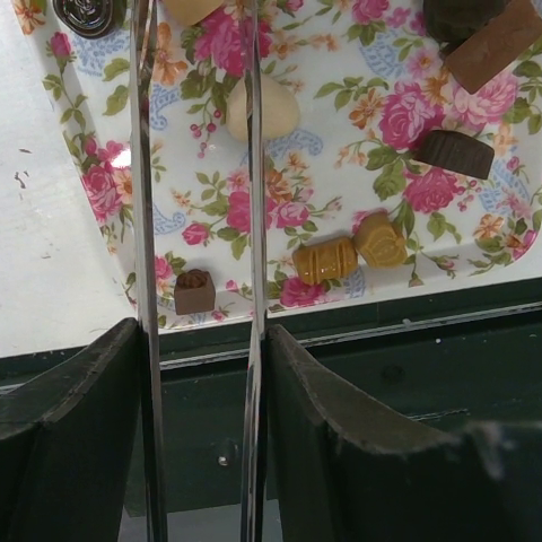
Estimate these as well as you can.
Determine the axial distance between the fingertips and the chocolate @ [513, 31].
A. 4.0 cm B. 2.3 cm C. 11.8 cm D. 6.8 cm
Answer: C. 11.8 cm
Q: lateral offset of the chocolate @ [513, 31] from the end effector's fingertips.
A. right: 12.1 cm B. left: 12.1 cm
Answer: A. right: 12.1 cm
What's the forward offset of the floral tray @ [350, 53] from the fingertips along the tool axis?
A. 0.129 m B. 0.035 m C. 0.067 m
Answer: A. 0.129 m
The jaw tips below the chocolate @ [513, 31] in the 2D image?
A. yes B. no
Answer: A. yes
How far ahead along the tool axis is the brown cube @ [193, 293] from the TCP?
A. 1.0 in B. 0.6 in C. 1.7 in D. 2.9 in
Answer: D. 2.9 in
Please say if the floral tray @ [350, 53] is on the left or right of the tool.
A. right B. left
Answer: A. right
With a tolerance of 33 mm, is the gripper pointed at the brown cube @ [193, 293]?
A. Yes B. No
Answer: B. No
